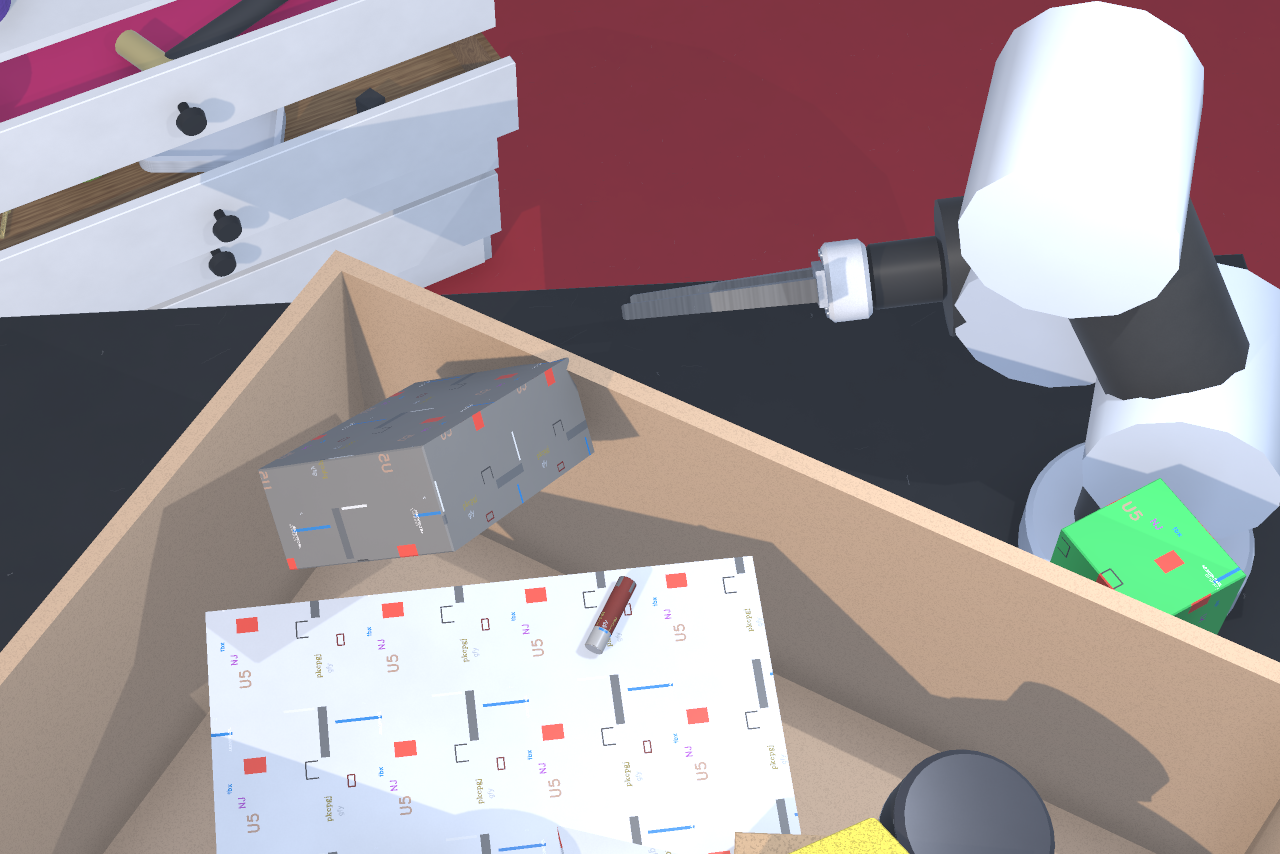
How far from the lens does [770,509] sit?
1083 mm

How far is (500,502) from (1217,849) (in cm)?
45.7

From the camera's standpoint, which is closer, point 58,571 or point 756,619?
point 756,619

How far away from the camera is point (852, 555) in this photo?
107.7cm

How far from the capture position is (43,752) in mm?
1029

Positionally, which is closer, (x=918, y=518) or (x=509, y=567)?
(x=918, y=518)

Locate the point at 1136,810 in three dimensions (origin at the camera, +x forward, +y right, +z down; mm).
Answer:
(1127, 283, 218)

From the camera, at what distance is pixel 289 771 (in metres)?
1.02

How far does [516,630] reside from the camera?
106.2 cm

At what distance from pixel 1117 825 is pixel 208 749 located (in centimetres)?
53.7

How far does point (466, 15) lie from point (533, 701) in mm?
1012

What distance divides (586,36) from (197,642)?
1.54 meters

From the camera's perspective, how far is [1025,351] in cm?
117.7

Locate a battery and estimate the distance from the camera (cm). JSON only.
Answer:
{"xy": [610, 615], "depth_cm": 105.9}

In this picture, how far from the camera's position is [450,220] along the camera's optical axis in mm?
2134

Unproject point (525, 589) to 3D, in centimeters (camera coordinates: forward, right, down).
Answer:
(107.3, -6.2, 8.8)

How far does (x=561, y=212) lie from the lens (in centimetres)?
236.5

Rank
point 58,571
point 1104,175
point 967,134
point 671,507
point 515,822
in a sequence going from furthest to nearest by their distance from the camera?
1. point 967,134
2. point 58,571
3. point 671,507
4. point 515,822
5. point 1104,175
